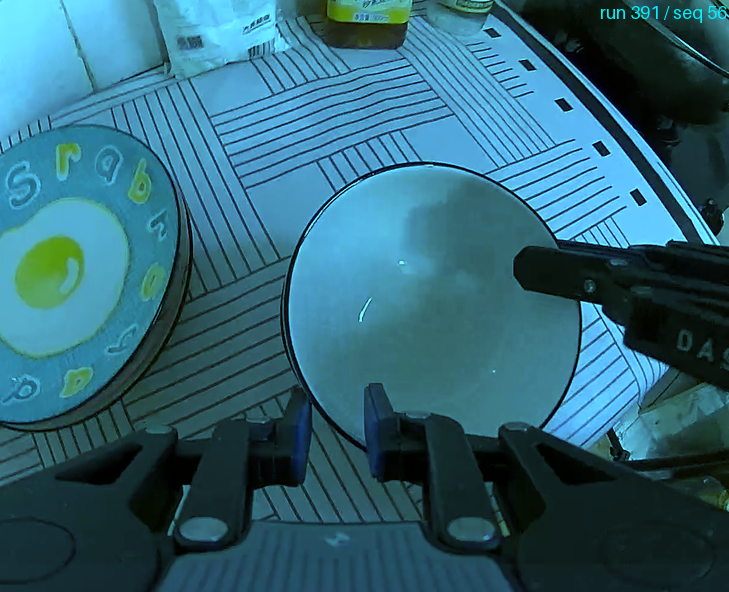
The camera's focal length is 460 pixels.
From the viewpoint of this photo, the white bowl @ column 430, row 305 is 21 cm away.
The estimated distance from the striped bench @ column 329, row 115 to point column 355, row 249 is 19 cm.
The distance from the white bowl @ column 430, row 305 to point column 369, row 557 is 16 cm.
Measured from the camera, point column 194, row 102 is 33 cm away.
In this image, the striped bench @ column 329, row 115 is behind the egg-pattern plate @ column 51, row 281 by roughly 10 cm.
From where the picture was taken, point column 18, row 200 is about 26 cm away.
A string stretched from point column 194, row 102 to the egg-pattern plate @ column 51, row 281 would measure 19 cm.
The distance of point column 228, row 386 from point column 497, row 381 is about 15 cm.
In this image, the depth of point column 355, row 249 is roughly 20 cm.
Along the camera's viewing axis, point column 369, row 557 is 6 cm out.
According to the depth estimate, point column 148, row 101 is 33 cm from the camera.
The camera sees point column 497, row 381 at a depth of 20 cm.
